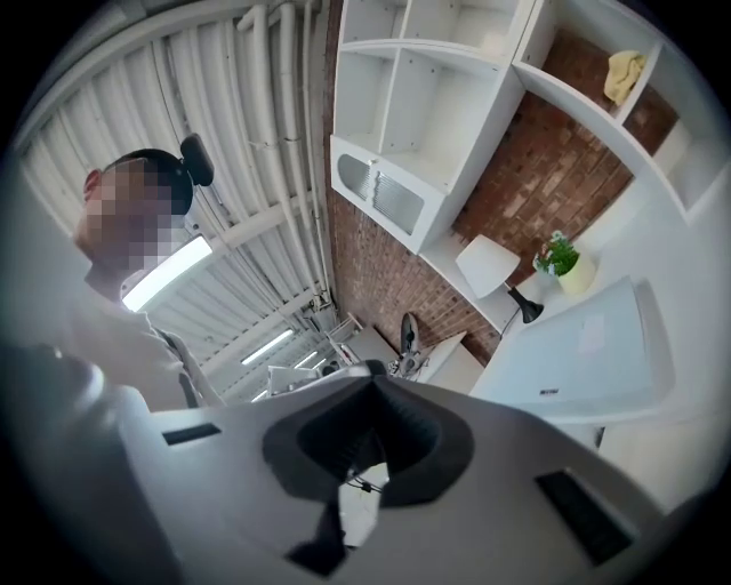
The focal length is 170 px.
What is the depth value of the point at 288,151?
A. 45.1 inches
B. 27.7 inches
A. 45.1 inches
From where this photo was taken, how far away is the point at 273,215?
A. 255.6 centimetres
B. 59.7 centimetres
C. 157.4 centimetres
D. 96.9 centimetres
C. 157.4 centimetres
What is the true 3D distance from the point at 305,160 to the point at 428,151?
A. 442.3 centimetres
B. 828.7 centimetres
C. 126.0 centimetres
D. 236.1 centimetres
C. 126.0 centimetres
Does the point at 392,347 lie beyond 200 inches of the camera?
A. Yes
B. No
B. No
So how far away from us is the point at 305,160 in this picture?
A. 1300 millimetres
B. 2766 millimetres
A. 1300 millimetres
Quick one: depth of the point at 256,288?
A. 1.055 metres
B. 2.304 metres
B. 2.304 metres
